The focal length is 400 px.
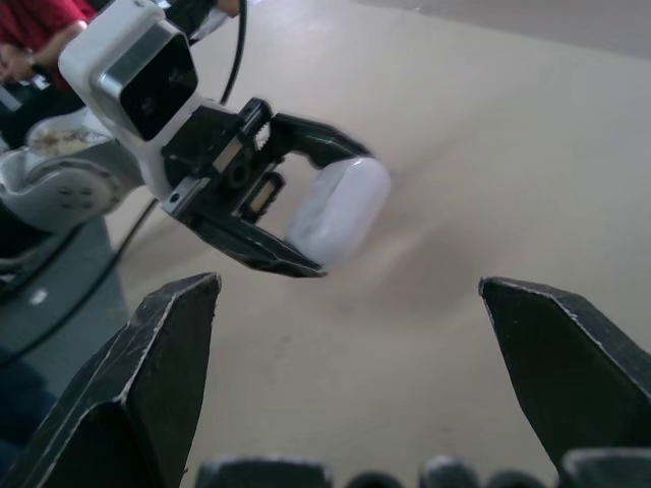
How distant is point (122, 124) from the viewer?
0.173 meters

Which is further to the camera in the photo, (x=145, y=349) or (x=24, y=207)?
(x=24, y=207)

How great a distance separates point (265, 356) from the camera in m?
0.227

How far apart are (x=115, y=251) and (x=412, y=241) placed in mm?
252

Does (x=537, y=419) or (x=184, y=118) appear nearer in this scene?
(x=537, y=419)

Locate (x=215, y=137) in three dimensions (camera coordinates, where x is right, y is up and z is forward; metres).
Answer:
(-0.055, 0.052, 0.193)

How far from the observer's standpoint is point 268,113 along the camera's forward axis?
20.6cm

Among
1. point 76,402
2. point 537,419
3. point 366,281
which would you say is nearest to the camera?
point 76,402

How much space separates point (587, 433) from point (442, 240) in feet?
0.549

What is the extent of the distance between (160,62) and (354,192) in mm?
95

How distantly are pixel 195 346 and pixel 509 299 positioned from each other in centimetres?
6.9

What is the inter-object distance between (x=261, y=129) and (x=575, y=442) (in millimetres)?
189

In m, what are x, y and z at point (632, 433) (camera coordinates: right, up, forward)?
(0.047, -0.029, 0.061)

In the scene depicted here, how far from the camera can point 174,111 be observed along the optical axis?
0.183 metres

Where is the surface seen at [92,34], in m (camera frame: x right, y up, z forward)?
(-0.093, 0.084, 0.155)

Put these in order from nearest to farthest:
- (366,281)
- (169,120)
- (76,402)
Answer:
(76,402) → (169,120) → (366,281)

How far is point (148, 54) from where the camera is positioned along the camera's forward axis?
0.512 ft

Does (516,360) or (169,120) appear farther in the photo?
(169,120)

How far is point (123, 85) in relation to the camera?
0.502ft

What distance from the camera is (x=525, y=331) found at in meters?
0.085

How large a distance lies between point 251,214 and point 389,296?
8.9cm

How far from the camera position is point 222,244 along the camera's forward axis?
0.191 metres

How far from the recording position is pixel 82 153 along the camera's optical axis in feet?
0.799
